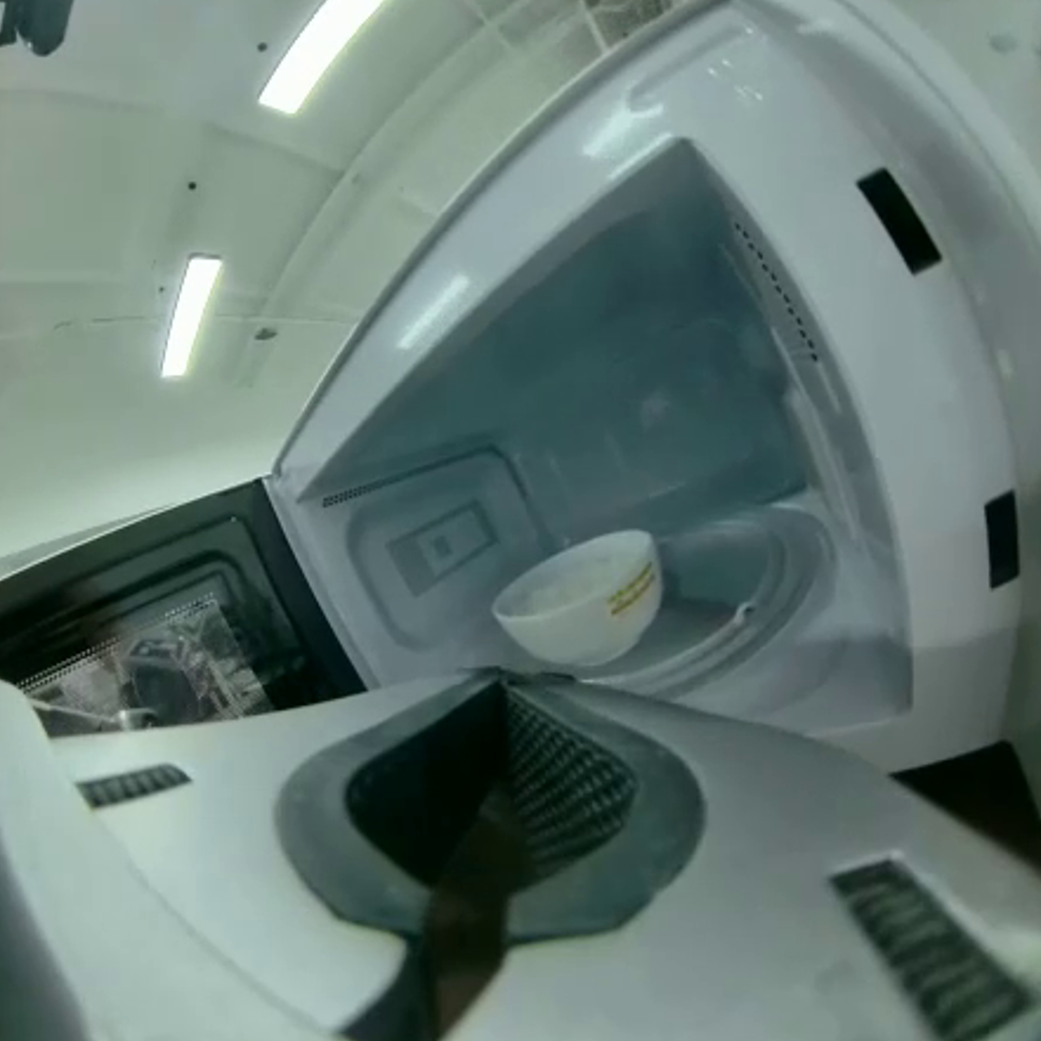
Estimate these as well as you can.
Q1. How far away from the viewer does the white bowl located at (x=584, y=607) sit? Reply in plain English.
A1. Measured from the camera, the white bowl located at (x=584, y=607) is 6.0 inches away.

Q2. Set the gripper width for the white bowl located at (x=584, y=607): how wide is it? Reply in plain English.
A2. The estimated width of the white bowl located at (x=584, y=607) is 3.1 inches.

